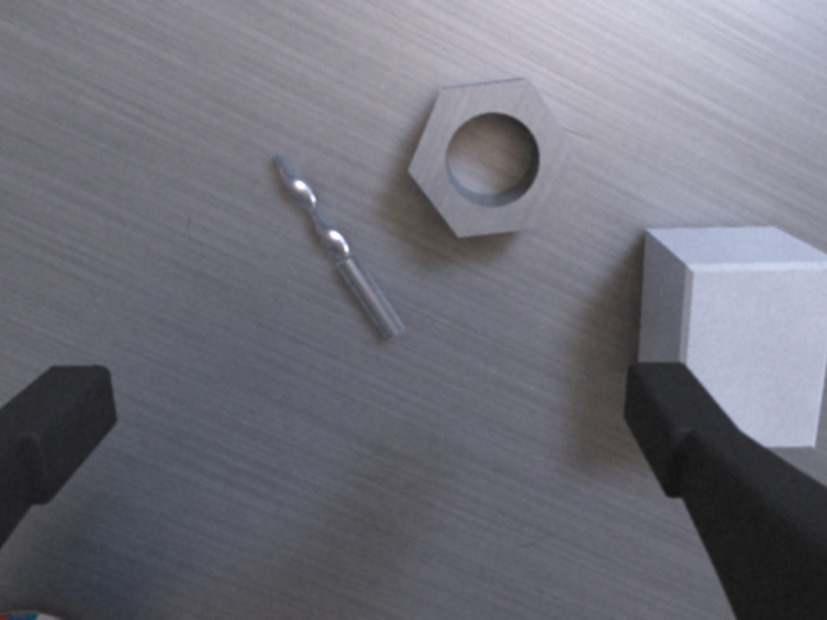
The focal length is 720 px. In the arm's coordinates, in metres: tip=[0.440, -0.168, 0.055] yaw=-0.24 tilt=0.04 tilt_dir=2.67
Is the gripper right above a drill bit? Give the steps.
Drill bit: pixel (340, 251)
Where the gripper would land: (406, 256)
Error right in the image ≈ -0.019 m
Error up in the image ≈ 0.003 m
Image right, in the arm's axes = (cos(yaw), sin(yaw)) = (cos(-0.24), sin(-0.24)) = (0.971, -0.238)
Image up, in the arm's axes = (-sin(yaw), cos(yaw)) = (0.238, 0.971)
Move = error right · image right + error up · image up = -0.019 · (0.971, -0.238) + 0.003 · (0.238, 0.971) = (-0.018, 0.007) m
Goal = tip + move = (0.440, -0.168) + (-0.018, 0.007) = (0.422, -0.161) m
Length of the move = √((-0.018)² + 0.007²) = 0.019 m
Lined up (within 0.02 m)? 0.019 < 0.02, so yes
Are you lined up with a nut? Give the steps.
Nut: pixel (508, 203)
Where the gripper would land: (406, 256)
Error right in the image ≈ 0.028 m
Error up in the image ≈ 0.020 m
Image right, in the arm's axes = (cos(yaw), sin(yaw)) = (cos(-0.24), sin(-0.24)) = (0.971, -0.238)
Image up, in the arm's axes = (-sin(yaw), cos(yaw)) = (0.238, 0.971)
Move = error right · image right + error up · image up = 0.028 · (0.971, -0.238) + 0.020 · (0.238, 0.971) = (0.032, 0.013) m
Goal = tip + move = (0.440, -0.168) + (0.032, 0.013) = (0.472, -0.155) m
Length of the move = √(0.032² + 0.013²) = 0.035 m
Lined up (within 0.02 m)? 0.035 ≥ 0.02, so no
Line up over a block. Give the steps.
Block: pixel (744, 322)
Where the gripper would land: (406, 256)
Error right in the image ≈ 0.086 m
Error up in the image ≈ -0.005 m
Image right, in the arm's axes = (cos(yaw), sin(yaw)) = (cos(-0.24), sin(-0.24)) = (0.971, -0.238)
Image up, in the arm's axes = (-sin(yaw), cos(yaw)) = (0.238, 0.971)
Move = error right · image right + error up · image up = 0.086 · (0.971, -0.238) + (-0.005) · (0.238, 0.971) = (0.082, -0.025) m
Goal = tip + move = (0.440, -0.168) + (0.082, -0.025) = (0.522, -0.193) m
Length of the move = √(0.082² + (-0.025)²) = 0.086 m
Lined up to begin with (within 0.02 m)? 0.086 ≥ 0.02, so no
